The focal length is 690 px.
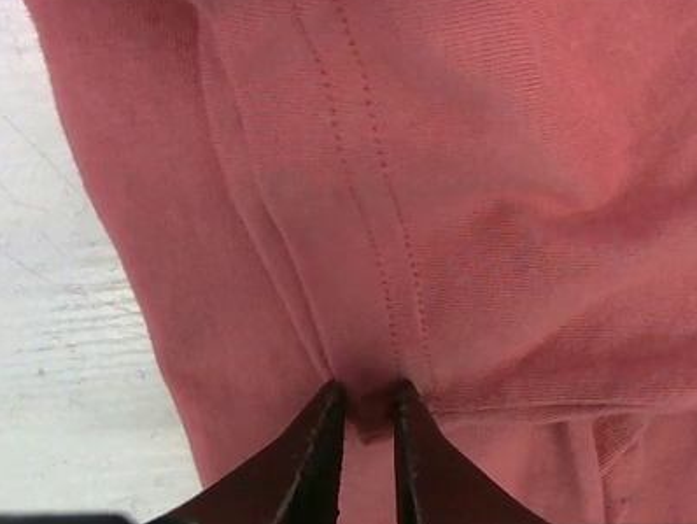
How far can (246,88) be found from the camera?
121 millimetres

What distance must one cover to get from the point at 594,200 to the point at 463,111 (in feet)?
0.108

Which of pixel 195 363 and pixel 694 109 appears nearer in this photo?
pixel 694 109

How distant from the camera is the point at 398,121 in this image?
120 mm

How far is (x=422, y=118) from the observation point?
11.9 cm

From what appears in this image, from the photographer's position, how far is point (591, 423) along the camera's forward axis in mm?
147

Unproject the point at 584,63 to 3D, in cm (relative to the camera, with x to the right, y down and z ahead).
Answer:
(4.1, -3.5, 12.0)

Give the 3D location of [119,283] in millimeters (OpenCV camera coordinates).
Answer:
(-47, 5, 145)

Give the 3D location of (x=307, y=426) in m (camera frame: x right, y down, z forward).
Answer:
(-0.007, 0.029, 0.118)

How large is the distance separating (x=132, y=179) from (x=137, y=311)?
3.0 cm

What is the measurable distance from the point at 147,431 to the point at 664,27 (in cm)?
13.6

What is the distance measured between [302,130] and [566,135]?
4.7cm

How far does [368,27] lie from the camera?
0.113m

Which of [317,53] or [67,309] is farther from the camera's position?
[67,309]

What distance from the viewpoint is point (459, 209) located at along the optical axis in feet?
0.422

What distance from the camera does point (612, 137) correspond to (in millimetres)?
125

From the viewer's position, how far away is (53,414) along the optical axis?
0.516 feet

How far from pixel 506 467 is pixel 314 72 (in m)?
0.096

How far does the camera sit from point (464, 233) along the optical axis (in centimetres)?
13.1

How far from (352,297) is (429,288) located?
0.60 inches
